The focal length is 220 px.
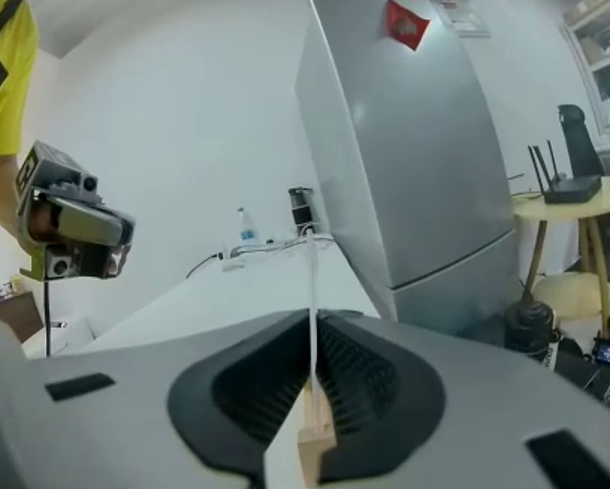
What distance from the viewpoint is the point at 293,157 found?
1095mm

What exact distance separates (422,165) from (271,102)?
36.05 inches

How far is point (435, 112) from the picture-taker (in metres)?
0.48

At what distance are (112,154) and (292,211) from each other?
48.97 inches

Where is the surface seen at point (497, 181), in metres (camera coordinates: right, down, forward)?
(0.590, -0.168, 0.541)

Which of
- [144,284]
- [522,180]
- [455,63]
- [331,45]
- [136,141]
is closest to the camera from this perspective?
[331,45]

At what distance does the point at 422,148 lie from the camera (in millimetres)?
487

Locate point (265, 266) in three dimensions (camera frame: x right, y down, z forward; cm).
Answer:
(-13.6, 7.9, 78.3)

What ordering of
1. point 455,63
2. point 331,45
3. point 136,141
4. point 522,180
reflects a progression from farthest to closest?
1. point 136,141
2. point 522,180
3. point 455,63
4. point 331,45

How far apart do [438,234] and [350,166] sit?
0.947 feet

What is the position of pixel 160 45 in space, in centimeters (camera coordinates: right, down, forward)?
(-97.9, -124.0, 97.5)

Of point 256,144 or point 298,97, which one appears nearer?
point 298,97

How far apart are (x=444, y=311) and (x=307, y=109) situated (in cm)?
87.0

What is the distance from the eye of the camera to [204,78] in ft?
3.35

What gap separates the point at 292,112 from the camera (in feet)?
3.43

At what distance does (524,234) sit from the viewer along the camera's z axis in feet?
2.04

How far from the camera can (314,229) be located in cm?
114.7

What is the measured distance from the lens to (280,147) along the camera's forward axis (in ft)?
3.57

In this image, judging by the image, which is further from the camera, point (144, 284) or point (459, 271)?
point (144, 284)

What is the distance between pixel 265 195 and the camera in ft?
3.74

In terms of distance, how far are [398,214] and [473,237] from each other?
0.26 m

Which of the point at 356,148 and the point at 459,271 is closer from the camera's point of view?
the point at 356,148

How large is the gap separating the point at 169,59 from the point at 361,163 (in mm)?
1466
